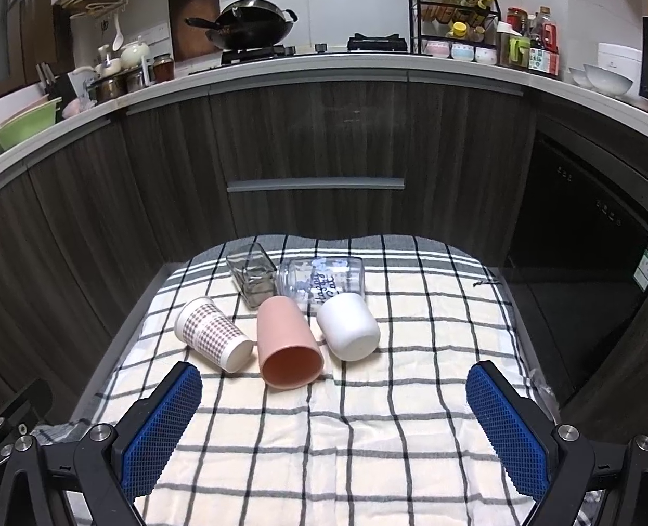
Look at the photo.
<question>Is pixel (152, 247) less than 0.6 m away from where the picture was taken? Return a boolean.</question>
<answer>false</answer>
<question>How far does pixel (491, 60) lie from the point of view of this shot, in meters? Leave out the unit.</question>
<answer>0.875</answer>
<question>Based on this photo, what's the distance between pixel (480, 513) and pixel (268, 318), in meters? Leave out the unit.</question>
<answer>0.326</answer>
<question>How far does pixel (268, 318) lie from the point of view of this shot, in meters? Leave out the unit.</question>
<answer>0.379</answer>
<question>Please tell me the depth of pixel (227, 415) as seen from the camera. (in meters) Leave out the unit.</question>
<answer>0.333</answer>
